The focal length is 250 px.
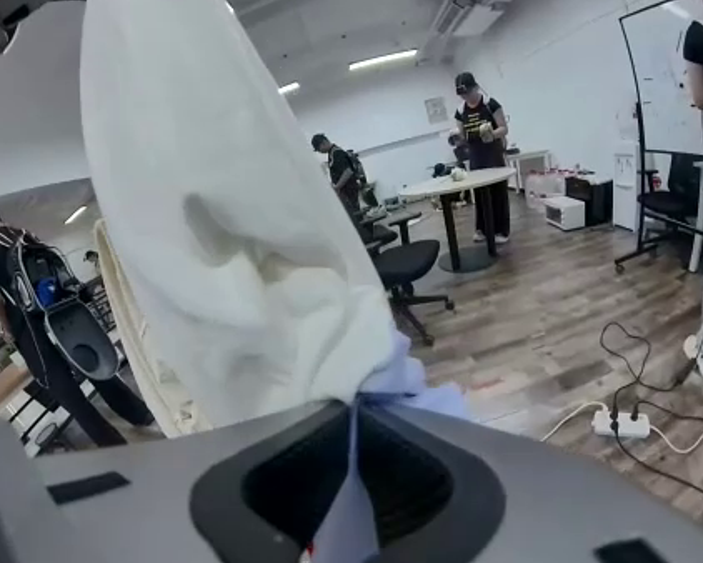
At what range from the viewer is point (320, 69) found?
4.117 meters

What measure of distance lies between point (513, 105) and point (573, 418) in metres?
4.451

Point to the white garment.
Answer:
(230, 239)

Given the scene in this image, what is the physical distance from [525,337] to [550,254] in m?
1.162

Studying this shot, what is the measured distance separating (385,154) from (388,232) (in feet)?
13.127

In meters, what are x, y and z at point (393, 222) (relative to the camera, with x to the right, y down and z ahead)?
(0.286, -0.399, 1.674)

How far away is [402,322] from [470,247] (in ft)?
4.273

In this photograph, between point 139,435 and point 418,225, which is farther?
point 418,225

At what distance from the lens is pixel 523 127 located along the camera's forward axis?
311.7 centimetres

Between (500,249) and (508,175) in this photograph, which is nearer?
(508,175)

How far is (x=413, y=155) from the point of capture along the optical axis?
522.4 centimetres

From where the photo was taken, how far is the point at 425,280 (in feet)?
7.024

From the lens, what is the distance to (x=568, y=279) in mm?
1472

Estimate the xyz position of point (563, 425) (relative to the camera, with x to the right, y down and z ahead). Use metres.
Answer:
(0.803, 0.548, 0.714)

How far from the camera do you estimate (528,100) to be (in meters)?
2.748

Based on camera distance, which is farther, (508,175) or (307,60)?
(307,60)

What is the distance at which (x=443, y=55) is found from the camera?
162.62 inches

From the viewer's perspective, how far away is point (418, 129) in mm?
4949
